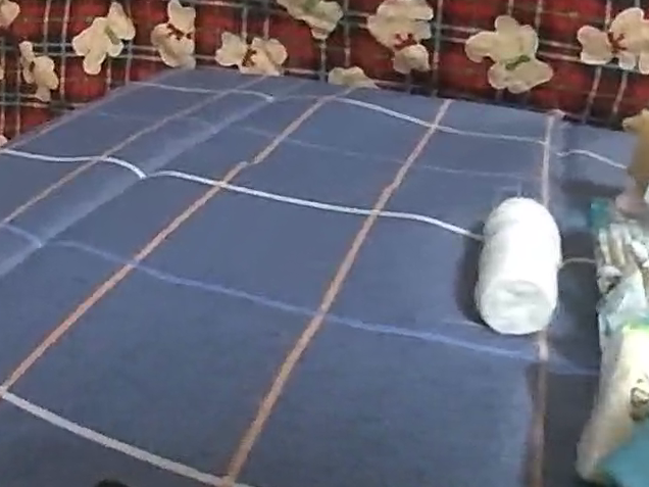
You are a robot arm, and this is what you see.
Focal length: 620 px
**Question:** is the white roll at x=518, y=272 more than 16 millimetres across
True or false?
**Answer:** true

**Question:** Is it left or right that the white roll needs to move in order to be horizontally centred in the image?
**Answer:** left

